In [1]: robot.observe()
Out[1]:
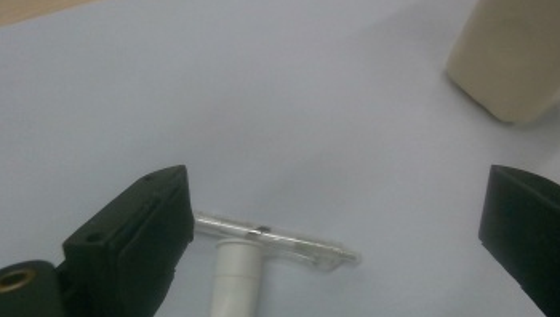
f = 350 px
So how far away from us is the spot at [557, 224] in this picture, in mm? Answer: 67 mm
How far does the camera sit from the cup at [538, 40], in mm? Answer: 200 mm
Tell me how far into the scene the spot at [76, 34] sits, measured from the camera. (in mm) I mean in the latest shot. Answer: 296 mm
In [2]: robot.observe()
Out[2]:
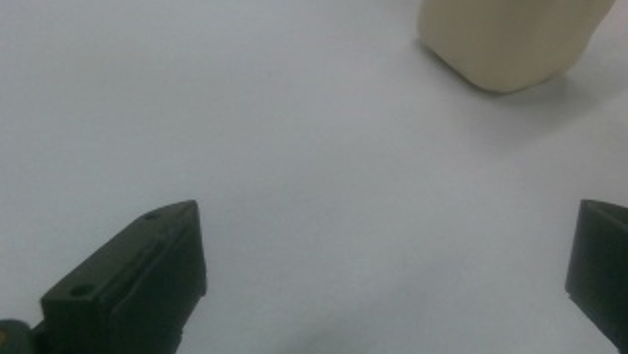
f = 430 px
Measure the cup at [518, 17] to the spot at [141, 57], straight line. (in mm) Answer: 192 mm
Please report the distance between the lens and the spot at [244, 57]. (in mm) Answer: 245 mm
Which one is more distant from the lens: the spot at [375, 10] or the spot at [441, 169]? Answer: the spot at [375, 10]
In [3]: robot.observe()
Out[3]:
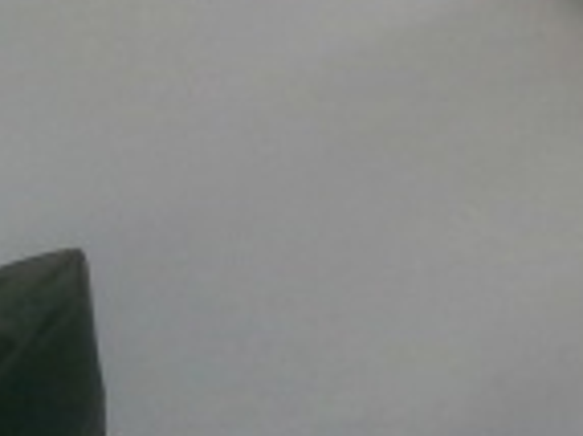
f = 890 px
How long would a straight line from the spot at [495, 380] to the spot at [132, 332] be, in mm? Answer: 65 mm
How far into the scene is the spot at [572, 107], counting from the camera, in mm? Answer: 206 mm
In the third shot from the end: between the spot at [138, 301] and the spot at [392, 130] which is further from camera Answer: the spot at [392, 130]
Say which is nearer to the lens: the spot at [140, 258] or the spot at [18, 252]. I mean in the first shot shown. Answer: the spot at [140, 258]
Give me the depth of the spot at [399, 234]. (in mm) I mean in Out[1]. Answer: 209 mm
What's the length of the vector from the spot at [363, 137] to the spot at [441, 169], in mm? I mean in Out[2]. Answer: 39 mm
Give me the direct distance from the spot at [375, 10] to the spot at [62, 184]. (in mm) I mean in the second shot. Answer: 219 mm
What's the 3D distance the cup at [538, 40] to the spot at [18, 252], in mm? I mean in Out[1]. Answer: 327 mm
